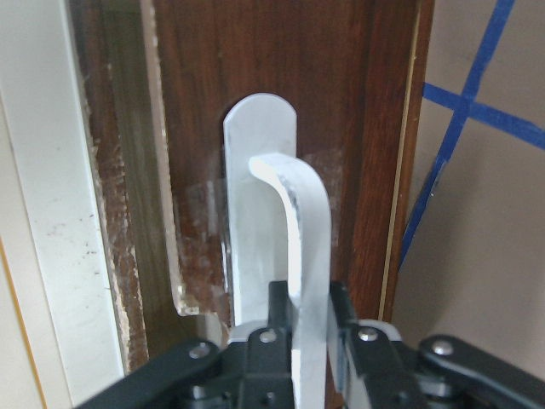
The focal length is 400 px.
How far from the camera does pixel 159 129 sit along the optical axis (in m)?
0.132

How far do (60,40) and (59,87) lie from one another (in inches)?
0.68

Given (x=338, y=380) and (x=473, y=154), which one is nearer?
(x=338, y=380)

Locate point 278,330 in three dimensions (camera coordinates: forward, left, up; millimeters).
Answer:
(115, 0, -37)

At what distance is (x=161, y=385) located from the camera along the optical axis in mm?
90

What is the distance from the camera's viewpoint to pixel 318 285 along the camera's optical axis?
0.135 meters

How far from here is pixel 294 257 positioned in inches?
5.17

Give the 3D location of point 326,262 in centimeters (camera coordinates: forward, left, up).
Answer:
(13.5, -1.6, -2.0)

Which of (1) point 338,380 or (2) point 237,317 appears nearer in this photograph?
(1) point 338,380

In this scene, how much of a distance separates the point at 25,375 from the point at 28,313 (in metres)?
0.033

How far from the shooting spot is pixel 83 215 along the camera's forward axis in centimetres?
17.4

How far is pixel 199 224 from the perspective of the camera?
0.143m

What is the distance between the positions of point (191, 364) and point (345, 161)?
15.9 centimetres

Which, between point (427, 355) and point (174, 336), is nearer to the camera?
point (427, 355)

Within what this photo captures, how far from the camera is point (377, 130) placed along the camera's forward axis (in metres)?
0.241

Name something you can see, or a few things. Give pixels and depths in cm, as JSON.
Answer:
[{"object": "white bar handle", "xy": [306, 256], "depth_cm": 13.0}]

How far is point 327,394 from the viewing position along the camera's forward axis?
164 millimetres

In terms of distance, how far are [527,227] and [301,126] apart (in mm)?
150
